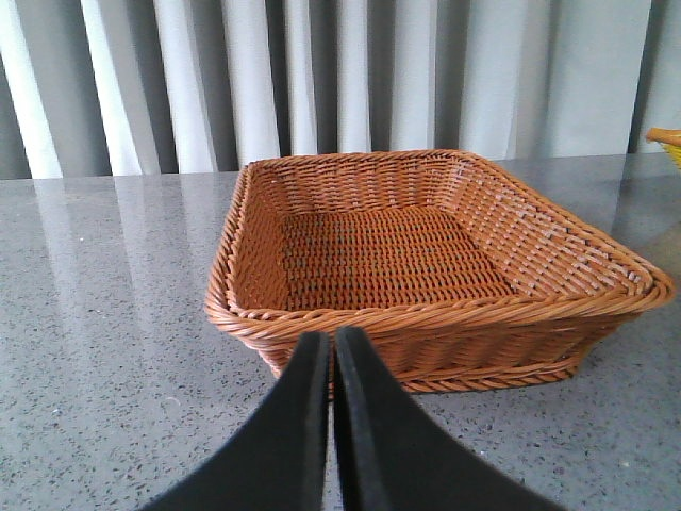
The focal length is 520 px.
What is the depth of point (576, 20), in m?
0.702
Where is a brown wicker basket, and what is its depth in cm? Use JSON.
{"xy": [479, 286], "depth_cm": 38.6}
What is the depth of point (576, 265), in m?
0.335
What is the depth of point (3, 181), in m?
0.741
